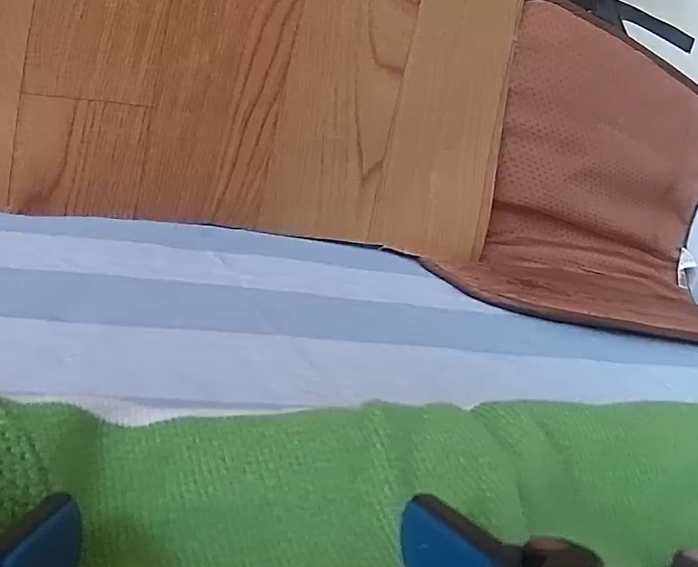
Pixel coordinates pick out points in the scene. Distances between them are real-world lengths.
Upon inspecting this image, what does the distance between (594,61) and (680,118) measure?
15.1cm

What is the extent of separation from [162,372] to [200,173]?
0.223m

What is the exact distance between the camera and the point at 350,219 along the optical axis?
0.518 m

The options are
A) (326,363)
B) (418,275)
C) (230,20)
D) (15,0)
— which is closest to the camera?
(326,363)

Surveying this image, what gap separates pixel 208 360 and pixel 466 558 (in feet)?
0.623

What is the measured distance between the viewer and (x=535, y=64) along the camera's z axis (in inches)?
20.94

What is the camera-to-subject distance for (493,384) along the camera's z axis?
0.353m

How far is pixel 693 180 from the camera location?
2.254 ft

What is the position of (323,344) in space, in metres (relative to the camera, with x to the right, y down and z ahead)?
(-0.012, 0.030, 0.335)

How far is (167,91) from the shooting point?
430 millimetres

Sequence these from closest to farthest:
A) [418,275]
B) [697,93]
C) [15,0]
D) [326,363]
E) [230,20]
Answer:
[326,363]
[15,0]
[230,20]
[418,275]
[697,93]

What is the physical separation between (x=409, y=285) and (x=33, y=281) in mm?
245

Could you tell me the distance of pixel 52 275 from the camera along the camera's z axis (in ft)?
1.065

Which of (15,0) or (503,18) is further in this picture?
(503,18)

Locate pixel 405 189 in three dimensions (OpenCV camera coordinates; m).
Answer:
(0.043, -0.071, 0.523)

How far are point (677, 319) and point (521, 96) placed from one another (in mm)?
230

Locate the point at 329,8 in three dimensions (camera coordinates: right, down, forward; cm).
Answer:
(-0.9, -19.0, 45.3)

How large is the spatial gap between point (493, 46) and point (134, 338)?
367 millimetres

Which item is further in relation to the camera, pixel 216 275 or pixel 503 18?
pixel 503 18

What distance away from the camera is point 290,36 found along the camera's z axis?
450mm

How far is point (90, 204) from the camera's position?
0.433 metres

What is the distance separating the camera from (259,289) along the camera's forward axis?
381 millimetres

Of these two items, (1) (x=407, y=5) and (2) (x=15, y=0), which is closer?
(2) (x=15, y=0)
